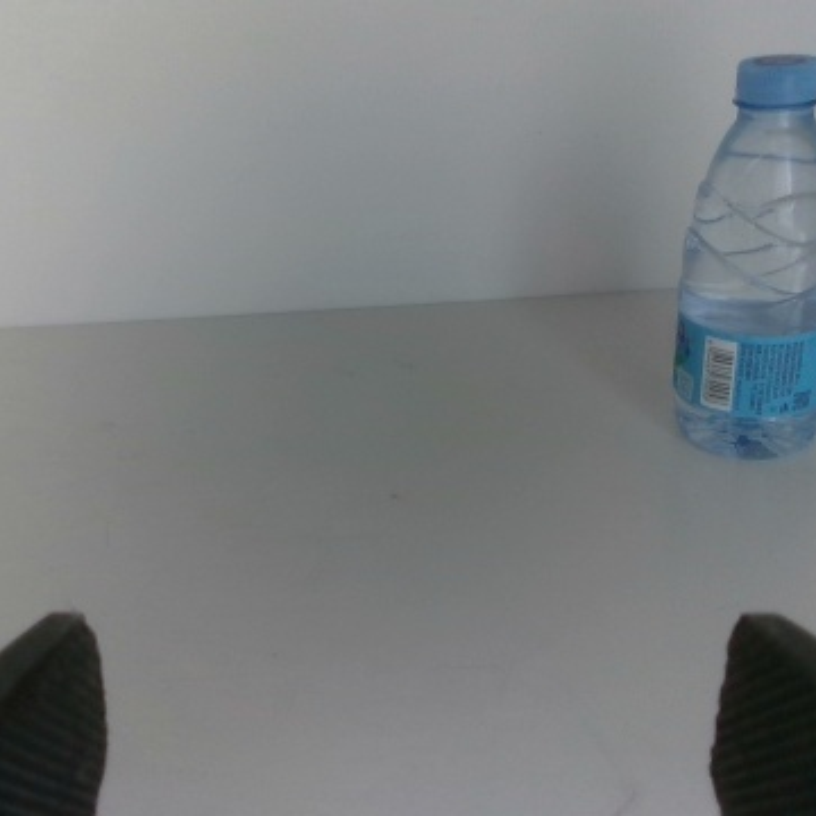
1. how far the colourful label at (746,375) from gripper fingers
I'd put it at 342 mm.
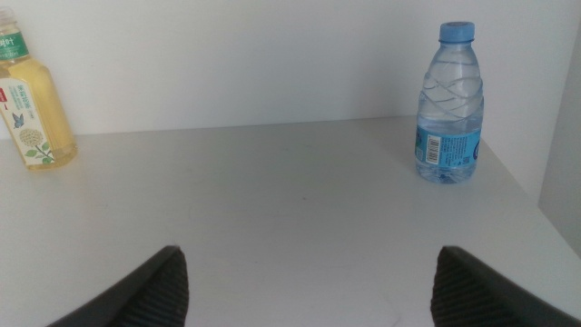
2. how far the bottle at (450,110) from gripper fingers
I'd put it at 337 mm.
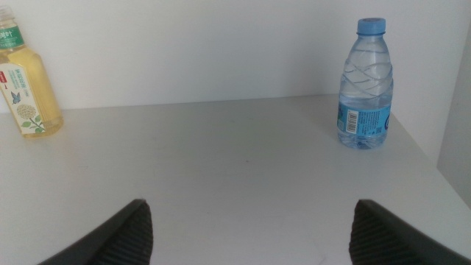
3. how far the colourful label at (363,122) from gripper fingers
I'd put it at 341 mm.
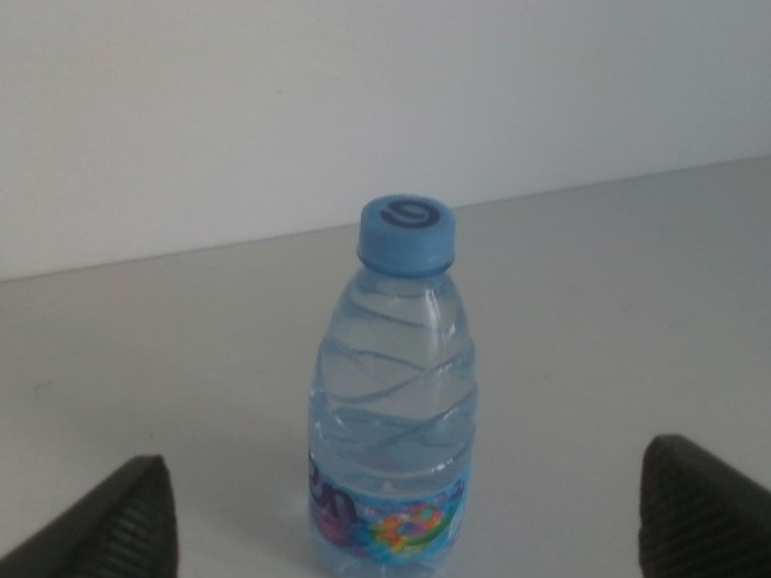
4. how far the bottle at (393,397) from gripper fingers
I'd put it at 140 mm.
